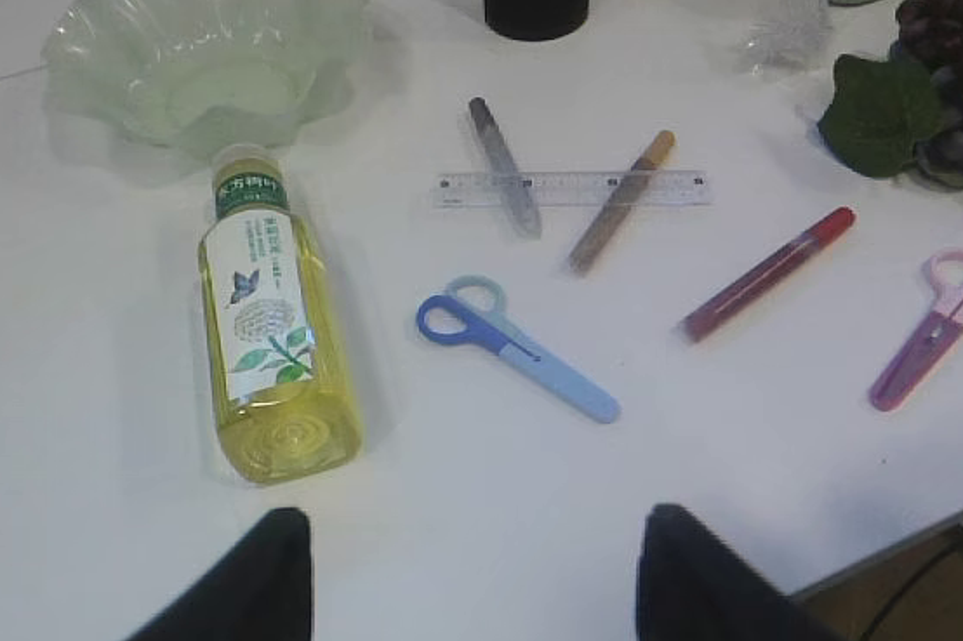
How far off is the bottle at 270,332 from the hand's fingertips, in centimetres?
about 28 centimetres
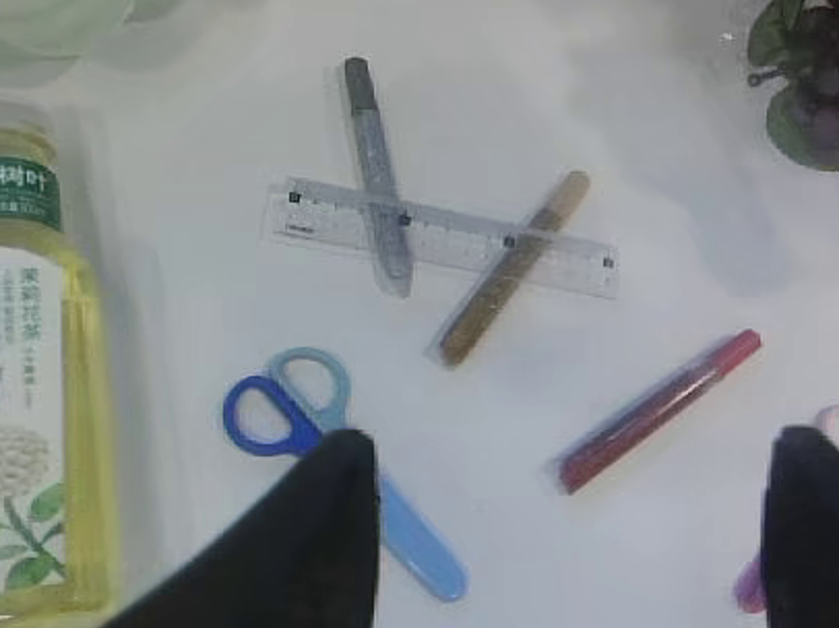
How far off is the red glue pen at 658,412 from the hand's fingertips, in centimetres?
about 35 centimetres
